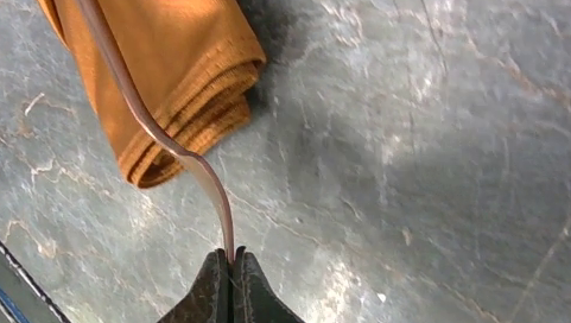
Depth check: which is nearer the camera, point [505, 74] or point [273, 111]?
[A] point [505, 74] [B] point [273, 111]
[A] point [505, 74]

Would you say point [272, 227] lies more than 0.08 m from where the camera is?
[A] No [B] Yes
[B] Yes

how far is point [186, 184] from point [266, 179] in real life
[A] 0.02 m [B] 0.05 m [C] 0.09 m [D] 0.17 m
[B] 0.05 m

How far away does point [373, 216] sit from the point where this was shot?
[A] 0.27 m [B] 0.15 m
[B] 0.15 m

